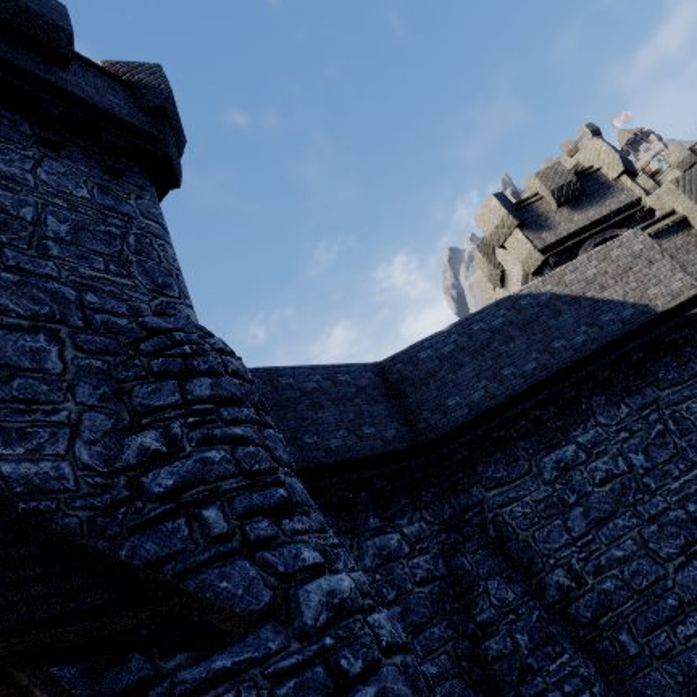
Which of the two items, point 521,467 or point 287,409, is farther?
point 521,467

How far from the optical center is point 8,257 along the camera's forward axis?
23.0 ft

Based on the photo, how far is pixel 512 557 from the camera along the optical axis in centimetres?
1117

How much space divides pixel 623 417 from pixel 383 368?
6.05 m

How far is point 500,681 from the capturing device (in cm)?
937

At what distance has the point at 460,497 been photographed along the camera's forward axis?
12016mm

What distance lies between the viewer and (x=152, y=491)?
584 cm

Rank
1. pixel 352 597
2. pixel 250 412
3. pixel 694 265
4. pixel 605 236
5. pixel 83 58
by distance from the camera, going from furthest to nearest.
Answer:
1. pixel 605 236
2. pixel 694 265
3. pixel 83 58
4. pixel 250 412
5. pixel 352 597

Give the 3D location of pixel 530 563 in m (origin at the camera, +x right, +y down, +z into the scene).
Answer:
(3.96, 4.64, 11.02)

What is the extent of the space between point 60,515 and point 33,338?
2212 millimetres

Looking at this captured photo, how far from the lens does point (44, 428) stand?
5.85m

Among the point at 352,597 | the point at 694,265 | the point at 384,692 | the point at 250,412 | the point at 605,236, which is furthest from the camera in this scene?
the point at 605,236

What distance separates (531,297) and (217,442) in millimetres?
9693

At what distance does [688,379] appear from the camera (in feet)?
38.7

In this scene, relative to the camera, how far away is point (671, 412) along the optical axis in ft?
37.9

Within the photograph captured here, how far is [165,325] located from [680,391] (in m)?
11.4

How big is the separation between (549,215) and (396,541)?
47.4 feet

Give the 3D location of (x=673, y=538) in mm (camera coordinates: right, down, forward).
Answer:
(6962, 4050, 10468)

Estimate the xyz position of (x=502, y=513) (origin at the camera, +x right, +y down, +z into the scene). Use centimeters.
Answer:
(355, 374, 1162)

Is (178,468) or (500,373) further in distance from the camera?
(500,373)

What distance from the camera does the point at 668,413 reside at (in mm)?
11570

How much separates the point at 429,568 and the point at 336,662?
6.15m

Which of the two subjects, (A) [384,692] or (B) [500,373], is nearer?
(A) [384,692]
